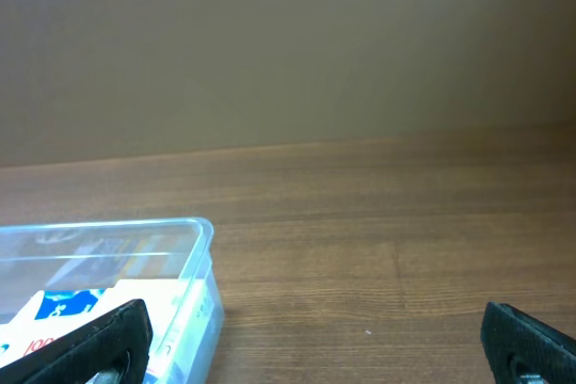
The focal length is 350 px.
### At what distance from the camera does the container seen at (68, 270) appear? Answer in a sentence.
The distance between the lens and the container is 316 millimetres.

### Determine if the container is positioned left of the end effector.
yes

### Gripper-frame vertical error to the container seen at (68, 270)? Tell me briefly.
The gripper should go 127 millimetres down.

